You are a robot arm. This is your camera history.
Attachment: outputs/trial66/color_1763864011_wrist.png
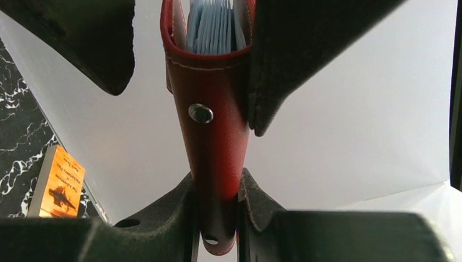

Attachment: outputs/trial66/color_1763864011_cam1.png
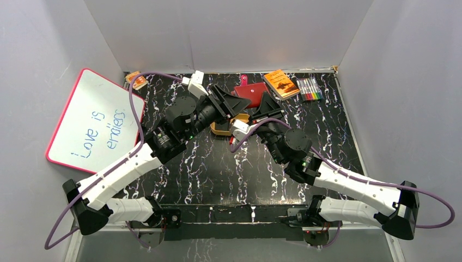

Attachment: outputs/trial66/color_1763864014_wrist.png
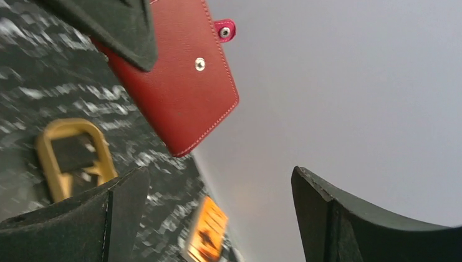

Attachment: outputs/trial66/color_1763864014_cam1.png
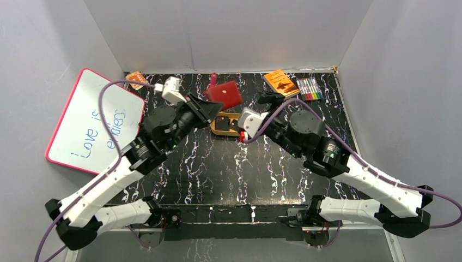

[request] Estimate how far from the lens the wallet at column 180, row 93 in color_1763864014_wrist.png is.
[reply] Approx. 0.180 m.
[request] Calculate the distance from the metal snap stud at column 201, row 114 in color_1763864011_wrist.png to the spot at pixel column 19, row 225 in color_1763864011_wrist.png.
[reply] Approx. 0.047 m.
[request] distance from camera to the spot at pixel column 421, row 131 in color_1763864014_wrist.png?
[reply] Approx. 0.573 m.
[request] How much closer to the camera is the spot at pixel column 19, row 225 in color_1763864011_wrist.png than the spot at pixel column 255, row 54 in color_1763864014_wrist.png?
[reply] 0.660 m.
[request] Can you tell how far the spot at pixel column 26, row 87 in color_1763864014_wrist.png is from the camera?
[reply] Approx. 0.475 m.
